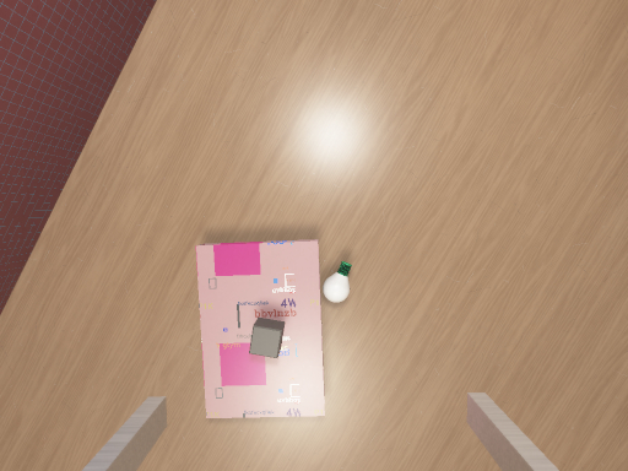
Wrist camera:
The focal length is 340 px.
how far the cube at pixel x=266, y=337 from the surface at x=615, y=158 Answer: approximately 17.4 inches
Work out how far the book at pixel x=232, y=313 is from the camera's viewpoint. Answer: approximately 15.5 inches
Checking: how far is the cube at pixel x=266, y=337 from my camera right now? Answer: approximately 14.3 inches
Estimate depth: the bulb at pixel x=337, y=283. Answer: approximately 15.2 inches
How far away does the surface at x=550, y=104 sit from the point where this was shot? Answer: approximately 15.5 inches
